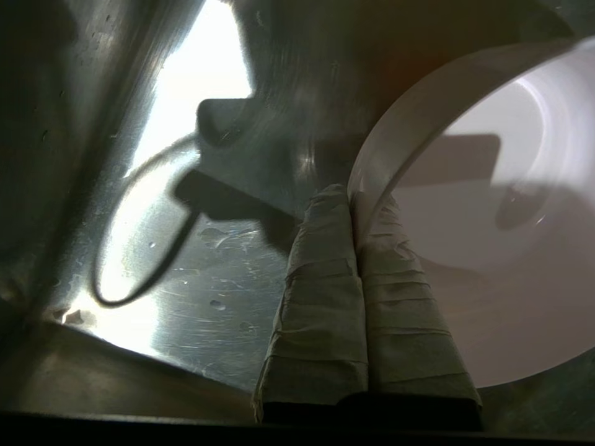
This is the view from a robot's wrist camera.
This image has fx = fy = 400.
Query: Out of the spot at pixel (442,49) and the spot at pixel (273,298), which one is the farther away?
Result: the spot at pixel (273,298)
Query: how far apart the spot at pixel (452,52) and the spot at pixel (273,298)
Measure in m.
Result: 0.151 m
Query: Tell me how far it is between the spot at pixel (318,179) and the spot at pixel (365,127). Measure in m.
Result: 0.034 m
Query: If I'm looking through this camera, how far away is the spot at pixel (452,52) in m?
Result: 0.171 m
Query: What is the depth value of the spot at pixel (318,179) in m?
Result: 0.196 m
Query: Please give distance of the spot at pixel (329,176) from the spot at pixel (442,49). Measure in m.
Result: 0.075 m
